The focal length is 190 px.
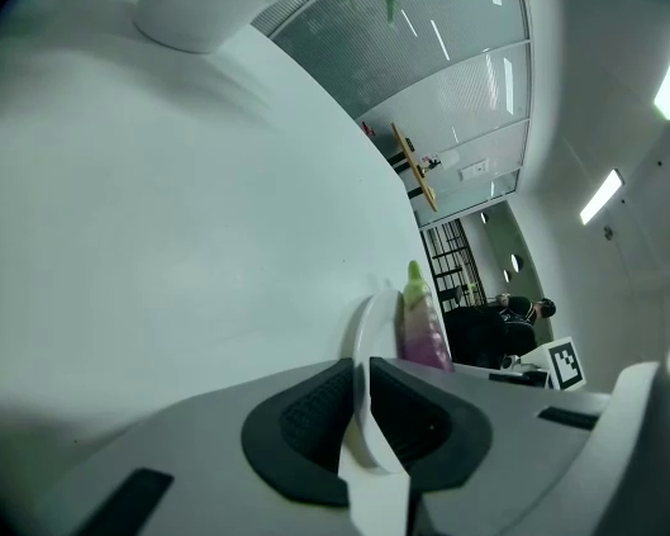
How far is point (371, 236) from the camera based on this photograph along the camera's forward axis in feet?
0.653

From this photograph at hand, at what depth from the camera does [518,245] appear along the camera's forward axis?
9.007 feet

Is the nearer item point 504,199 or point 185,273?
point 185,273

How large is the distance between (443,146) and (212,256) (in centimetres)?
279.2

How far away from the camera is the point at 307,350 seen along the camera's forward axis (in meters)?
0.095

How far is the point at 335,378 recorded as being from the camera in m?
0.085

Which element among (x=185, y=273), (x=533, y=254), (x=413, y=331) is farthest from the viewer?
(x=533, y=254)

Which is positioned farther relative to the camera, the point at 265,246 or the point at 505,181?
the point at 505,181

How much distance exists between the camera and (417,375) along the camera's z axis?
0.252 feet

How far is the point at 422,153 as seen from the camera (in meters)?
2.065

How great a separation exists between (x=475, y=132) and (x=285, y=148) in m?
2.821

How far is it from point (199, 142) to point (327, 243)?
0.321ft

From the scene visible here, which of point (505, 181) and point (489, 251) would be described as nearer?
point (505, 181)

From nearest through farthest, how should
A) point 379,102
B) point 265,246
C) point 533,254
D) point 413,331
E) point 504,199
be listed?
point 265,246, point 413,331, point 379,102, point 533,254, point 504,199

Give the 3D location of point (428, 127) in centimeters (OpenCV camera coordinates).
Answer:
(100.6, -159.2, 169.7)

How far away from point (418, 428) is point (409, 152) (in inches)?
74.03

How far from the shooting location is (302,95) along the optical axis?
6.89 inches

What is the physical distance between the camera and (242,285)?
81 millimetres

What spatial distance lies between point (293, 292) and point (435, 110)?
2.417 meters

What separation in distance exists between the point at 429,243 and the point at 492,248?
1365 millimetres

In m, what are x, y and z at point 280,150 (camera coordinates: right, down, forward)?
(-0.041, -0.084, 0.125)

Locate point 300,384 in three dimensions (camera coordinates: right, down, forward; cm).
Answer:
(-1.6, 5.0, 7.6)

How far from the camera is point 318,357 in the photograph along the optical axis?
0.323 feet
